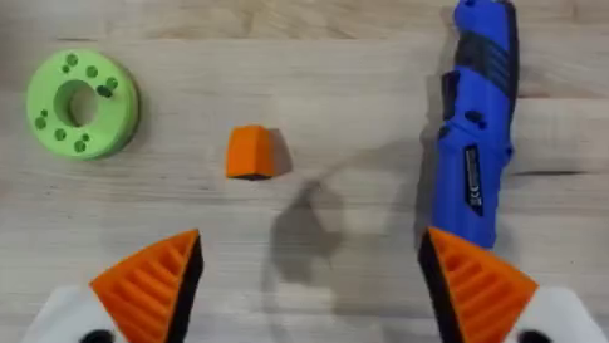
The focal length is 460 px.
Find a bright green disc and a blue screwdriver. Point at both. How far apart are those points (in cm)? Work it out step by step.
Bright green disc: at (82, 103), depth ≈ 38.5 cm
Blue screwdriver: at (481, 113), depth ≈ 32.6 cm
Difference in the image plane ≈ 31.3 cm
Depth difference = 38.5 − 32.6 = 5.9 cm
Total distance = √(difference in the image plane² + depth difference²) = √(31.3² + 5.9²) = 31.9 cm
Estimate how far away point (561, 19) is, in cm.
35.3
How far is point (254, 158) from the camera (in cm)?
30.1
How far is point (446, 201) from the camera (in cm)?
33.2
